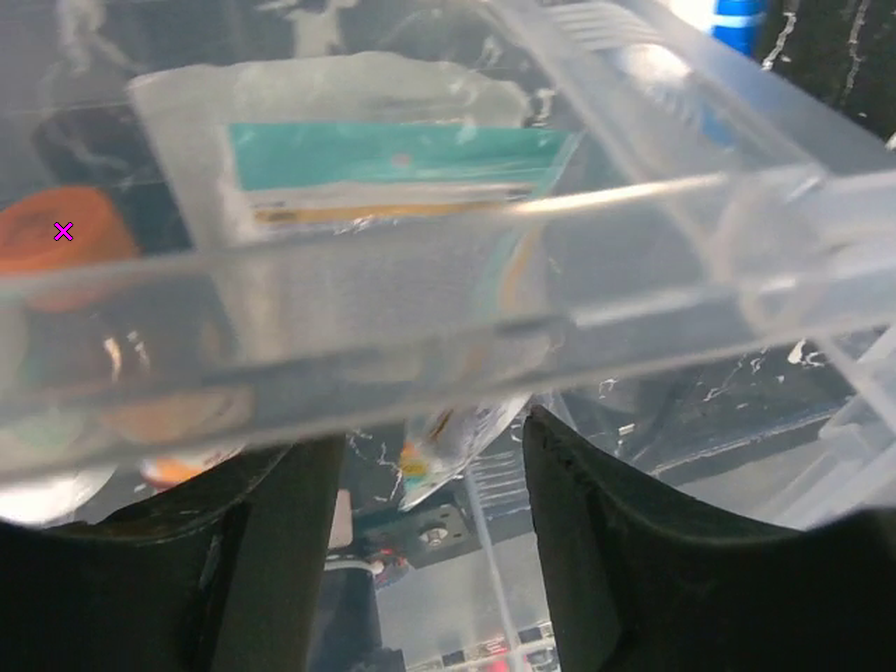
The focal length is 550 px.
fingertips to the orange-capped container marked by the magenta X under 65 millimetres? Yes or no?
no
